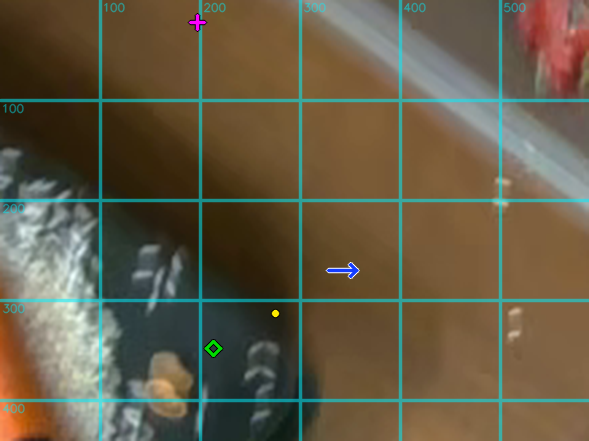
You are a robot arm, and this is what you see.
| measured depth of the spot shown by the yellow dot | 32.9 centimetres |
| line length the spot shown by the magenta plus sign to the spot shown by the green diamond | 11.8 centimetres |
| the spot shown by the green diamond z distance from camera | 32.6 centimetres |
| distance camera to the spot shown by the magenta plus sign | 33.5 centimetres |
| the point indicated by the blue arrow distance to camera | 32.8 centimetres |
